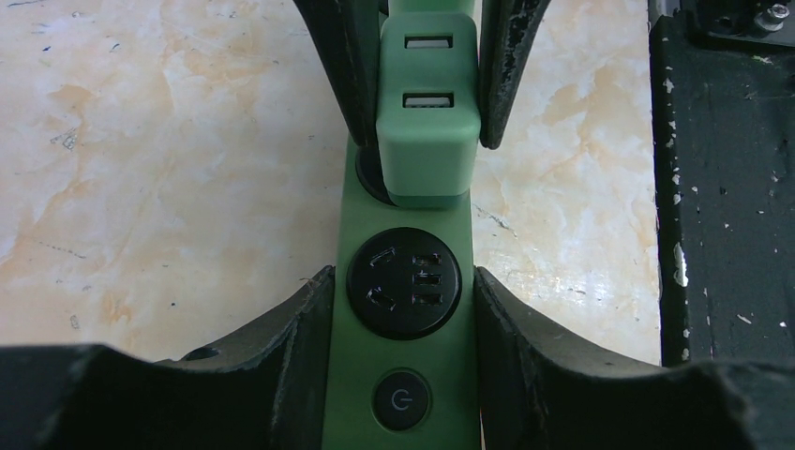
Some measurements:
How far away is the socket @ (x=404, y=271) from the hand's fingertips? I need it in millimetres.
23 millimetres.
